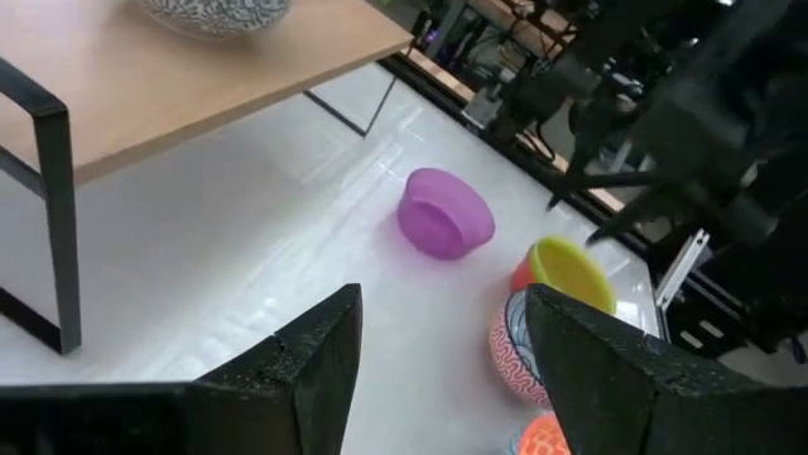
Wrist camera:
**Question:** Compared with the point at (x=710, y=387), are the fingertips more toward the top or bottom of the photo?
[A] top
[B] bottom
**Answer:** A

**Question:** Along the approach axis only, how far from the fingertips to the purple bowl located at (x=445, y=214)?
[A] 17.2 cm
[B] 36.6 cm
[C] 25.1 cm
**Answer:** B

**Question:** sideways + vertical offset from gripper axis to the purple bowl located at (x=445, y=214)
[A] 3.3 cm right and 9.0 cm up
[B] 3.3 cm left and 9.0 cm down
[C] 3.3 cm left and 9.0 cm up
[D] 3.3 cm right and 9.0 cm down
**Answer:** D

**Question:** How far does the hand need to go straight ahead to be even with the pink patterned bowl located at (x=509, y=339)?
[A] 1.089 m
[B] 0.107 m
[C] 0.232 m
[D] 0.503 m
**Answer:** C

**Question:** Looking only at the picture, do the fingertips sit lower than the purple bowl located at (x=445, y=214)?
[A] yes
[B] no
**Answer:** A

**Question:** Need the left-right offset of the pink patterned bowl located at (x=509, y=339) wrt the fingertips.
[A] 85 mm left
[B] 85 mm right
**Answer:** B

